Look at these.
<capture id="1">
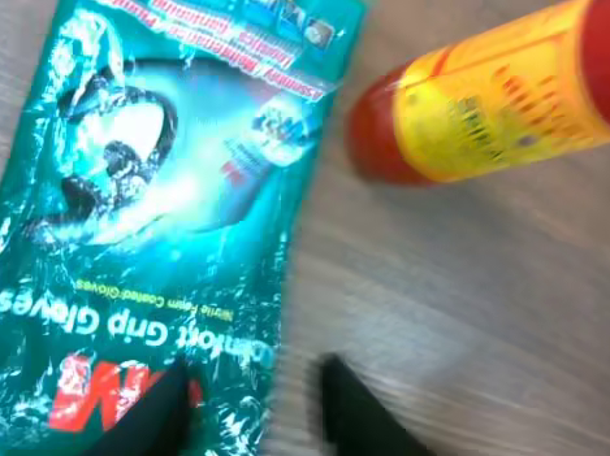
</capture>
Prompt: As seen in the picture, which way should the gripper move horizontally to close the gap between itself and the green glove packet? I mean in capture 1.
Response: left

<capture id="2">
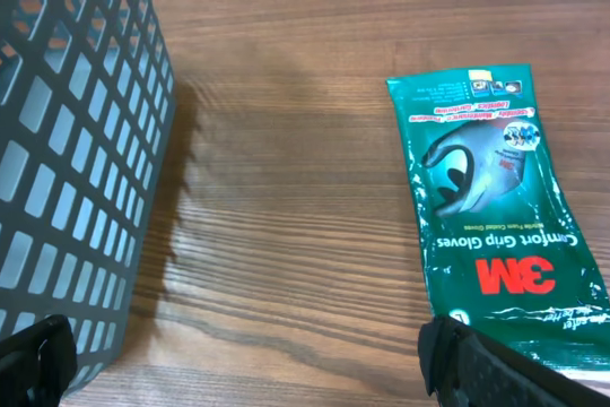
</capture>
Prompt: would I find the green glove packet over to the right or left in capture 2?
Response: right

